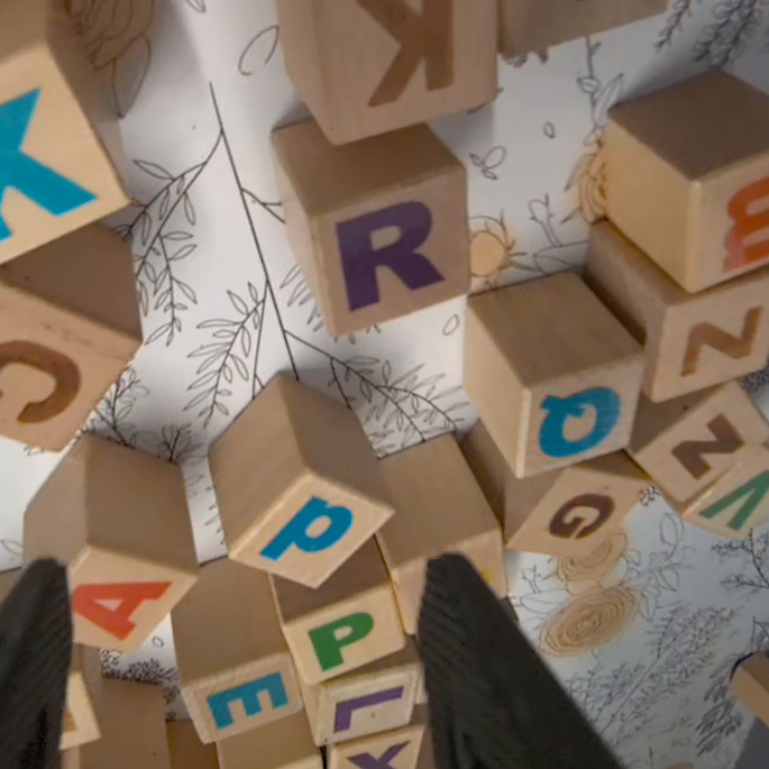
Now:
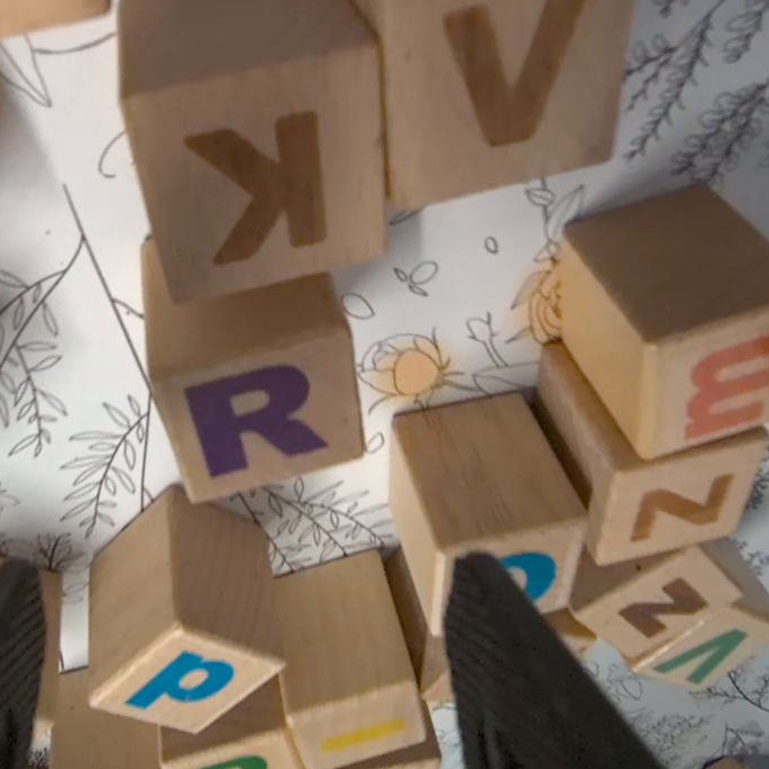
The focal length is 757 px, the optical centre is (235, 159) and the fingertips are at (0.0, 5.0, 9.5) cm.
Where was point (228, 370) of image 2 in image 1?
[370, 206]
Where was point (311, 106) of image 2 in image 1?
out of view
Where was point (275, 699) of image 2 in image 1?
[379, 555]
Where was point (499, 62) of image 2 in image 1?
out of view
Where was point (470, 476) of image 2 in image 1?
[541, 331]
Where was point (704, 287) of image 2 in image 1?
[731, 137]
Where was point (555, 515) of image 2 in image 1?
[618, 353]
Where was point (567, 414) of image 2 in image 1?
[618, 275]
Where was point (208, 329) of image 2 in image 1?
[355, 171]
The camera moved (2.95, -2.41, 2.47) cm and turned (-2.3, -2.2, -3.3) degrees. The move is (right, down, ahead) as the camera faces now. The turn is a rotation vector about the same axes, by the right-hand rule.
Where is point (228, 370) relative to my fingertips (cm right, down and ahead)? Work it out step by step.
In image 1: (370, 206)
Lens distortion: small
Corrected for the turn = (370, 206) rotated by (2.3, 2.2, 3.3) degrees = (398, 184)
Shift in y = 184 − 370 = -186 px
Pixels from centre = 184 − 159 = 25 px
Depth = (focal length × move down − pixels from centre × move ahead) ÷ shift = (757 × (-2.41) − 25 × 2.47) ÷ (-186) = (-1824.37 − 61.75) ÷ (-186) = -1886.12 ÷ (-186) = 10.1 cm
Right of the camera ≈ -0.1 cm
Down from the camera ≈ 2.6 cm
Offset = (right, down, depth) − fingertips = (-0.1, 2.6, 10.1) − (0.0, 5.0, 9.5) = (-0.1, -2.4, 0.6) cm
Between the fingers? no
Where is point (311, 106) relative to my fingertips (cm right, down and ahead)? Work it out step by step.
In image 1: out of view, so can't triangulate
Estimated depth ≈ 8.7 cm
Right of the camera = (x − centre x) × depth ÷ focal length = (311 − 235) × 8.7 ÷ 757 = 0.9 cm
Down from the camera = (y − centre y) × depth ÷ focal length = (106 − 159) × 8.7 ÷ 757 = -0.6 cm
Offset = (right, down, depth) − fingertips = (0.9, -0.6, 8.7) − (0.0, 5.0, 9.5) = (0.9, -5.6, -0.8) cm
Between the fingers? no
